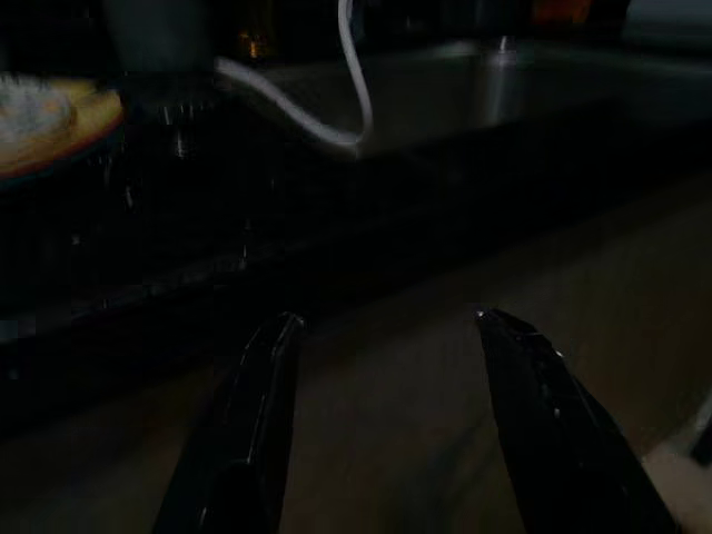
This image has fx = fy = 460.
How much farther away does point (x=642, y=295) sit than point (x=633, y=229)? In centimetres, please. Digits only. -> 8.1
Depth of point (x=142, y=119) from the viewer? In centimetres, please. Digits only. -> 33.7
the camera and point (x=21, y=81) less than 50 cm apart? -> yes
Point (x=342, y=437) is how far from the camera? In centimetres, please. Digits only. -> 30.8
